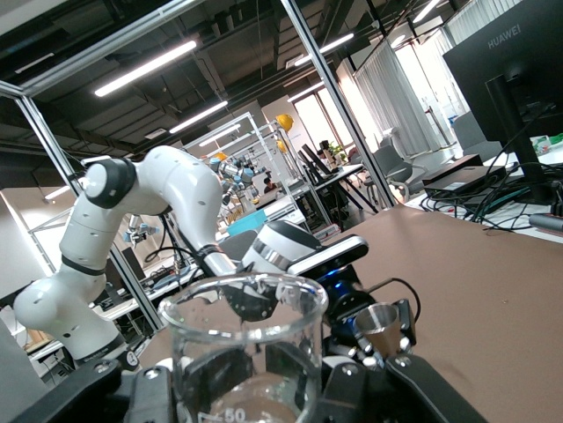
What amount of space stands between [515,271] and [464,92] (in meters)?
0.66

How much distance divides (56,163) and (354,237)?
1.46 meters

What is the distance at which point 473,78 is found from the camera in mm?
977

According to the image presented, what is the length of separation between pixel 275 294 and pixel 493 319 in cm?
53.9

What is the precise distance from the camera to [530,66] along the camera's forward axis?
30.82 inches

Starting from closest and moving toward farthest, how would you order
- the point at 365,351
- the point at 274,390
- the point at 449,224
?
the point at 274,390
the point at 365,351
the point at 449,224

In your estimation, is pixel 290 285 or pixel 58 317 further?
pixel 58 317

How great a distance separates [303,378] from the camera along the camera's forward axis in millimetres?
98

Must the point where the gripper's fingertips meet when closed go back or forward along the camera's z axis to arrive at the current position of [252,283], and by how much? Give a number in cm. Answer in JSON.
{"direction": "back", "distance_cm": 2.9}

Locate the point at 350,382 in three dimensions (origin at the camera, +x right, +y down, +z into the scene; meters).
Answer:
(0.021, 0.052, 0.105)

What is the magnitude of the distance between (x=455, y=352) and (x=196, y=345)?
530 mm

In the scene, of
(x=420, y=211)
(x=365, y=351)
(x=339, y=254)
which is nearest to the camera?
(x=365, y=351)

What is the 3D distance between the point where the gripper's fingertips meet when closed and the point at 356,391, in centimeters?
7.1

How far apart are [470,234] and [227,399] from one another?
2.978ft

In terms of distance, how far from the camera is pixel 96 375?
0.10 m

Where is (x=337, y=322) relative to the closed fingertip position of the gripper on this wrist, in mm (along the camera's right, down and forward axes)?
(77, 74, 252)

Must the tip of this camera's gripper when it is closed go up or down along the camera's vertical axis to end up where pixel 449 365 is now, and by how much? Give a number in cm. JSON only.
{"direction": "down", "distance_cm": 16.2}

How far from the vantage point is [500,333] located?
499 mm

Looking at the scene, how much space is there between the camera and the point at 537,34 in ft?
2.40

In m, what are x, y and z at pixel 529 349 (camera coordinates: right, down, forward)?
(0.328, 0.182, 0.450)

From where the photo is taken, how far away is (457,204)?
107.5 centimetres

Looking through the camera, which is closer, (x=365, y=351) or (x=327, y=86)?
(x=365, y=351)

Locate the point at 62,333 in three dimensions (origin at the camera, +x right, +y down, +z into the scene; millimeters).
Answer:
(-489, 267, 747)

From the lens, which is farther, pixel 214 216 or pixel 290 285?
pixel 214 216

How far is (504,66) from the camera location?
84.6 cm

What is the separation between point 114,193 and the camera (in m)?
0.69
